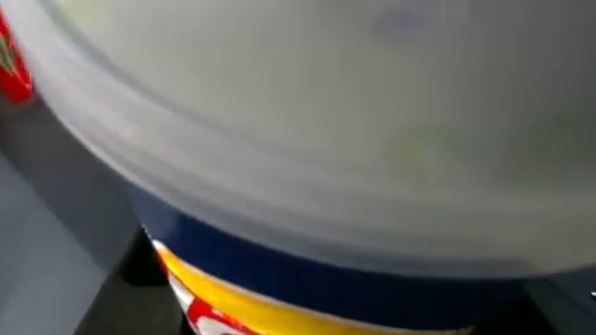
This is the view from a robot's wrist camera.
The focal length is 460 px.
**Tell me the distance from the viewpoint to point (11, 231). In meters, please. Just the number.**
0.235

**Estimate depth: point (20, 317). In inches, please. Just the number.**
8.3

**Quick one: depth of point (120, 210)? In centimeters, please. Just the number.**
24.6

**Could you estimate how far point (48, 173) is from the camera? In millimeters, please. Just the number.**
257

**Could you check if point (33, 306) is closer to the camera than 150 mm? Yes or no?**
no

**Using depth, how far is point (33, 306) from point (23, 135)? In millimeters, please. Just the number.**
111

